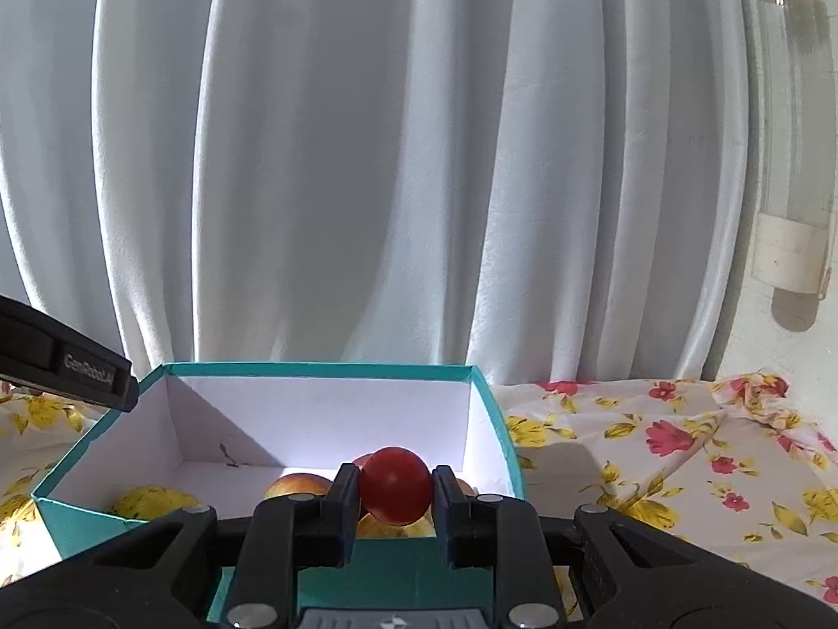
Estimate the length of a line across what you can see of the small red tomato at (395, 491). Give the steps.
Physical size ~ 2.3 cm
Edges: (395, 447), (395, 525)
Size in pixels = 525 - 447 = 78 px
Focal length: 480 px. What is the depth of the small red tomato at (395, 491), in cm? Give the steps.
Depth = focal length * physical size / size in pixels = 480 * 2.3 / 78 = 14.2 cm
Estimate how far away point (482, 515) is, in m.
0.096
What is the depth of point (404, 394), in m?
0.410
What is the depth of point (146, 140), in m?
0.448
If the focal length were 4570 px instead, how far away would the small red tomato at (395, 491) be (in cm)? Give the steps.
Depth = focal length * physical size / size in pixels = 4570 * 2.3 / 78 = 134.8 cm
